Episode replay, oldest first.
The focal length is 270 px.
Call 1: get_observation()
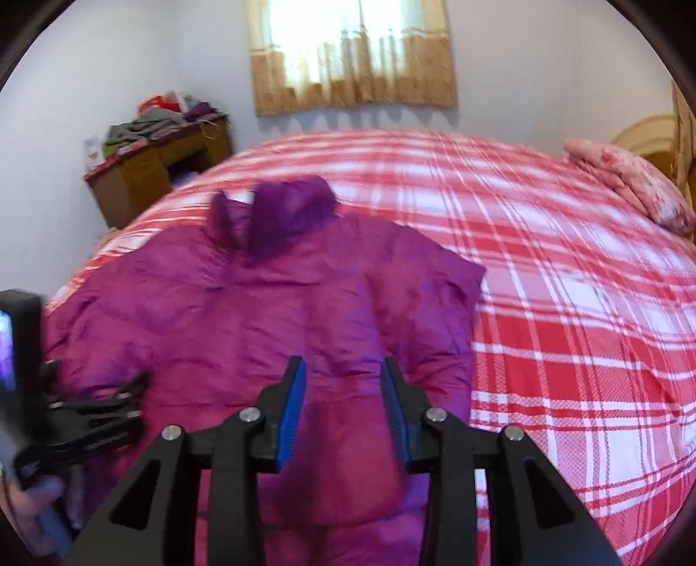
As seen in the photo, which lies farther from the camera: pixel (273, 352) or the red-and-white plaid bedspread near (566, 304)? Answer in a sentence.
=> Between pixel (273, 352) and the red-and-white plaid bedspread near (566, 304), the one lying at greater depth is the red-and-white plaid bedspread near (566, 304).
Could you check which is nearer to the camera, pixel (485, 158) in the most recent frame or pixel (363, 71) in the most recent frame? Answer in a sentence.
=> Of pixel (363, 71) in the most recent frame and pixel (485, 158) in the most recent frame, the one nearer the lens is pixel (485, 158) in the most recent frame.
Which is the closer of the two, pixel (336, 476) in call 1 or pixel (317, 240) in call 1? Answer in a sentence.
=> Pixel (336, 476) in call 1 and pixel (317, 240) in call 1 differ in depth, and the closer of them is pixel (336, 476) in call 1.
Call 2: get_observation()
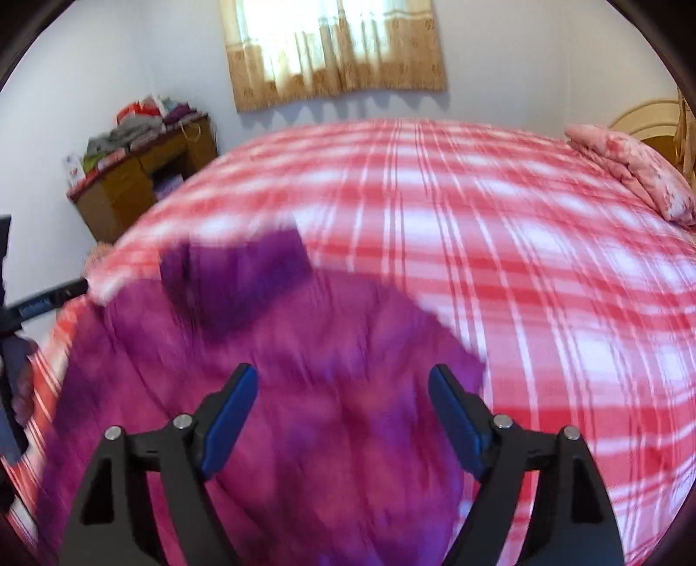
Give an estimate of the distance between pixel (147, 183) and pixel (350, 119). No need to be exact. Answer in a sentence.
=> Pixel (350, 119) lies at a distance from pixel (147, 183) of about 1447 mm.
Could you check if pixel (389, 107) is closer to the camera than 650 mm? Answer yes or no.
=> no
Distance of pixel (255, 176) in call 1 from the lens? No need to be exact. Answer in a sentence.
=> The z-distance from the camera to pixel (255, 176) in call 1 is 566 mm.
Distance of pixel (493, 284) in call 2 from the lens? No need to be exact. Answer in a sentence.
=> The camera sees pixel (493, 284) in call 2 at a depth of 224 mm.
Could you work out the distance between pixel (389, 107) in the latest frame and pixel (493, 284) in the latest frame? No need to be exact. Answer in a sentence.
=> The Euclidean distance from pixel (389, 107) in the latest frame to pixel (493, 284) in the latest frame measures 1809 mm.
